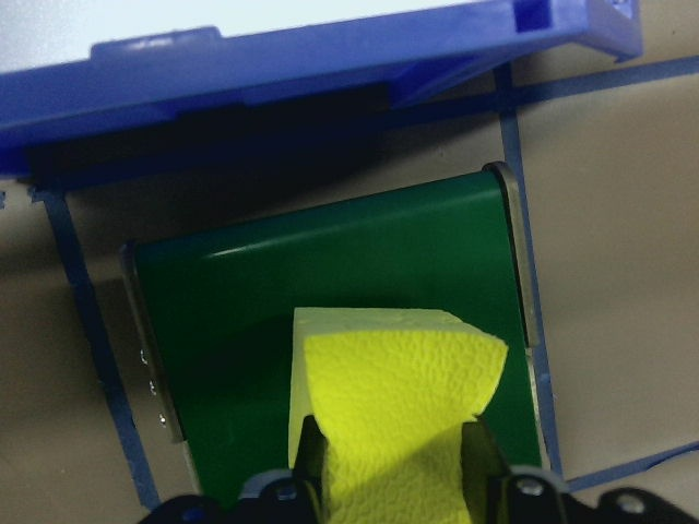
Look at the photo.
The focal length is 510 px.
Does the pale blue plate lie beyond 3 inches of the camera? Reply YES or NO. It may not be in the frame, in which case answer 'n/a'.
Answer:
n/a
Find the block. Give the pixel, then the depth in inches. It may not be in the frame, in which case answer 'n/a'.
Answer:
399,403, 5.5 inches
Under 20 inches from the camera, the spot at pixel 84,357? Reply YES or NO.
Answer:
YES
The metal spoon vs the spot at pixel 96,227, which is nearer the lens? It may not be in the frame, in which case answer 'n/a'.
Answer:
n/a
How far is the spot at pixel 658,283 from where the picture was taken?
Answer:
About 12.1 inches
